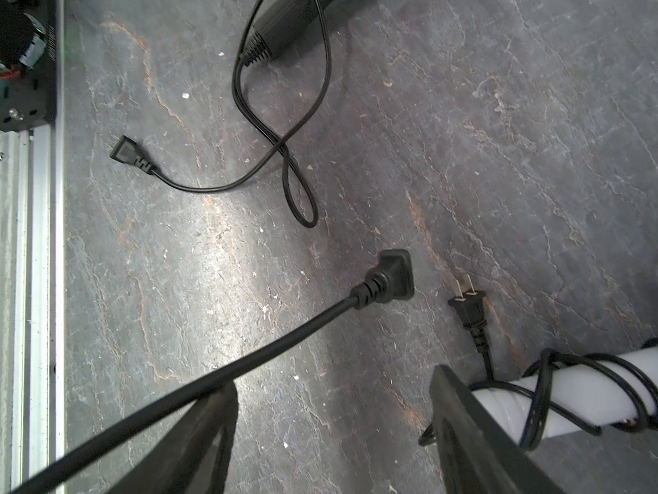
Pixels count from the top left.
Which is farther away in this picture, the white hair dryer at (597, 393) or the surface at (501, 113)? The surface at (501, 113), it's more distant.
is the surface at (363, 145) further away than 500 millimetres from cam no
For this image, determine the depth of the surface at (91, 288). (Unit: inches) Estimated at 11.4 inches.
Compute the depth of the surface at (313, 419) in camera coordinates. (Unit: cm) The camera is 24.7 centimetres from the surface at (313, 419).
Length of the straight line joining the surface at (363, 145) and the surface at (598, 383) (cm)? ~24.4 centimetres
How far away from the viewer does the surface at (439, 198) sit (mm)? That's 256 millimetres.
